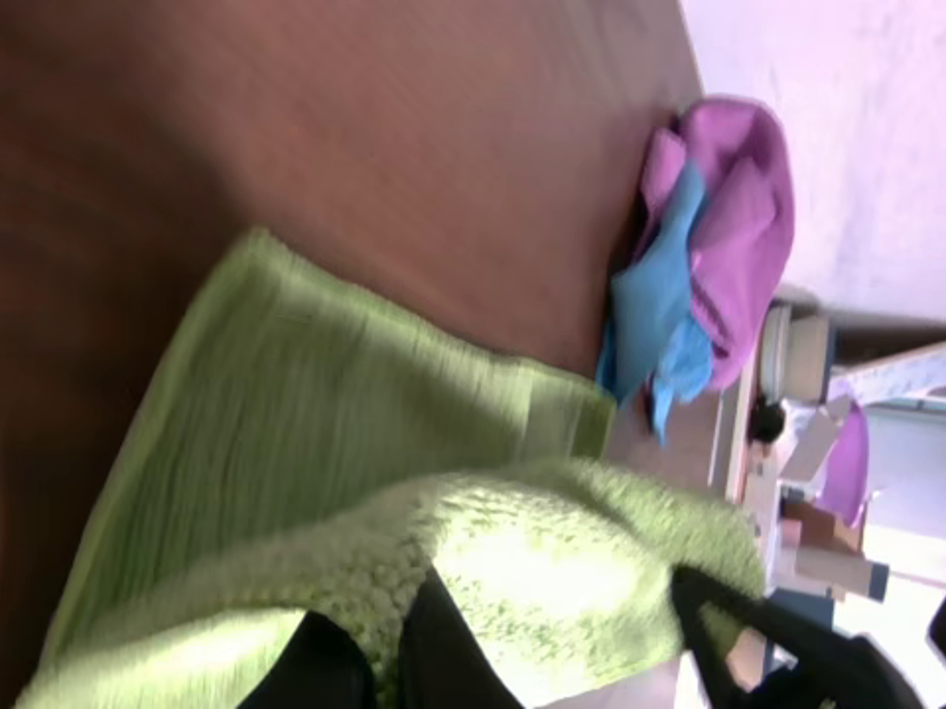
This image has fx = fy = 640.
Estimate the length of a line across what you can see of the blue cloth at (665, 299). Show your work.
True size ≈ 16.1 cm
Edge pixels: (651, 390), (686, 165)
Size in pixels = √((686 − 651)² + (390 − 165)²) = 228 px
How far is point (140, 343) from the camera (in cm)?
12.8
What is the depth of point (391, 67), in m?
0.19
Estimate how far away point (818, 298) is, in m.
1.16
